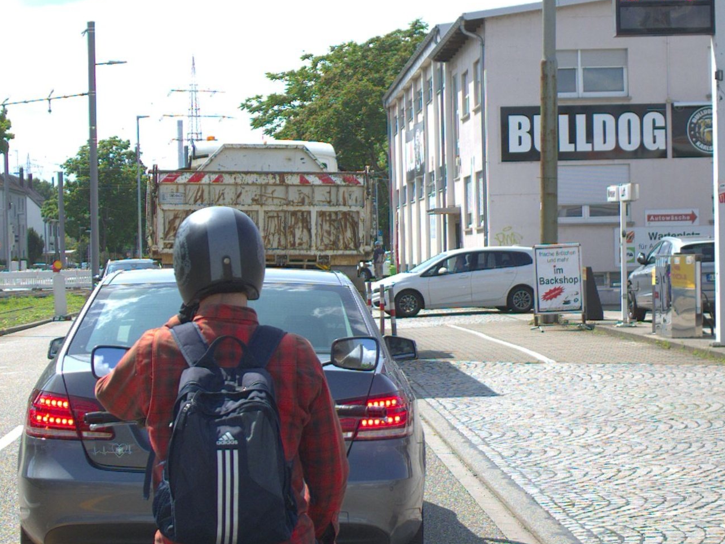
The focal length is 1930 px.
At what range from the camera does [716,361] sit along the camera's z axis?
79.9 ft

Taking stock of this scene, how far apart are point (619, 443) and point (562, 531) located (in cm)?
448

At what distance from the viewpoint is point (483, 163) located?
183ft

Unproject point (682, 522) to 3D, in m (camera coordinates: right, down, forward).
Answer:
(1.78, 1.38, 10.77)

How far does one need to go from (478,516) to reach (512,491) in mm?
1033

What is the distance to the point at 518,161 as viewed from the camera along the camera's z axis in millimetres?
49708

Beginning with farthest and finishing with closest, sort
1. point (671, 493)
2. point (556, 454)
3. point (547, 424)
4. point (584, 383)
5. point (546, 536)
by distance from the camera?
point (584, 383)
point (547, 424)
point (556, 454)
point (671, 493)
point (546, 536)

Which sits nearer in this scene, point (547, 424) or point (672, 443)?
point (672, 443)

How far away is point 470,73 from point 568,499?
48.1 metres

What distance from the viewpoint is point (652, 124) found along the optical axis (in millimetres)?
49874

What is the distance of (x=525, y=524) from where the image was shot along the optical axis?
11.2 m

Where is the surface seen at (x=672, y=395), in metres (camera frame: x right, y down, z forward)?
(3.08, 1.22, 19.31)

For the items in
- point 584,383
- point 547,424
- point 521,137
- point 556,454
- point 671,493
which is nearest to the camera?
point 671,493

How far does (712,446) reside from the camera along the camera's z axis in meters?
14.7

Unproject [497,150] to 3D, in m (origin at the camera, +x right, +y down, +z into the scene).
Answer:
(3.60, -3.23, 51.93)

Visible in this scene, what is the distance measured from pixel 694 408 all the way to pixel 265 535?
536 inches

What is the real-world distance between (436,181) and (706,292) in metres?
44.3

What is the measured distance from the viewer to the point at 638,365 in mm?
23877

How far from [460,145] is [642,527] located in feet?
162

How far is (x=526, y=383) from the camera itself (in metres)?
22.0

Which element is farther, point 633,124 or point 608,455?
point 633,124

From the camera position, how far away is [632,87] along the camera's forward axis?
164 ft

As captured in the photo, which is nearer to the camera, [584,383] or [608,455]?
[608,455]
